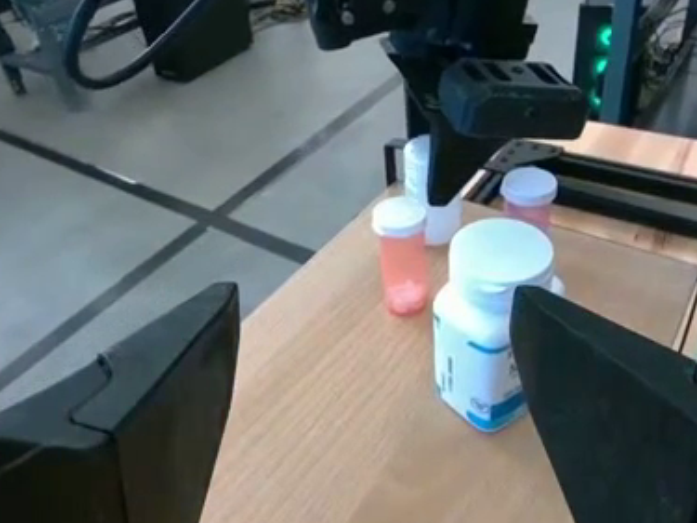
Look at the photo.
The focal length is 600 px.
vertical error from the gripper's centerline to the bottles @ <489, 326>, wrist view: down 6.5 centimeters
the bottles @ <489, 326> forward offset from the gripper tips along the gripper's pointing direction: 10.5 centimeters
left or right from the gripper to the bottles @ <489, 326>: right
